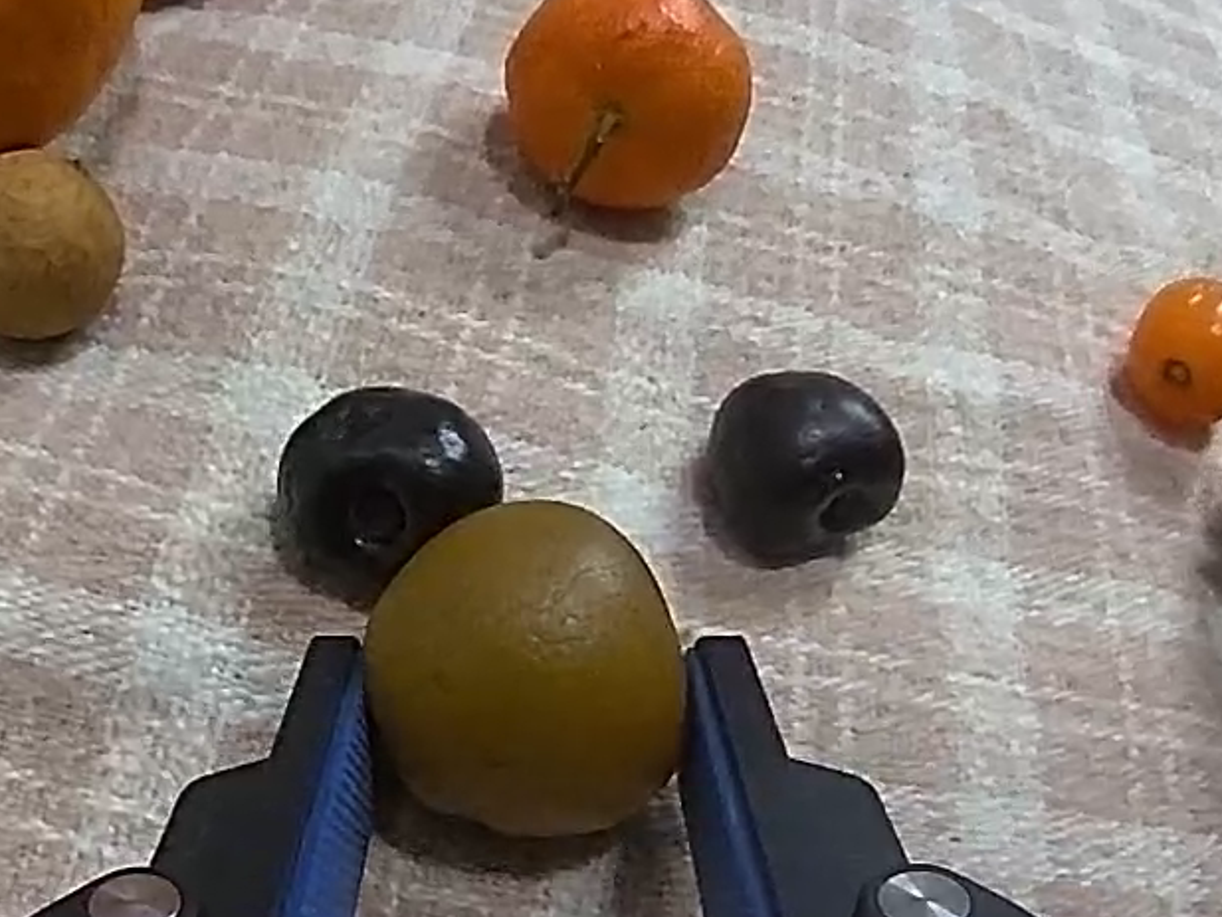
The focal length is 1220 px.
Operator: Across, is the dark fruit located at (801,450) bigger than 4 centimetres? Answer yes or no.
Robot: No
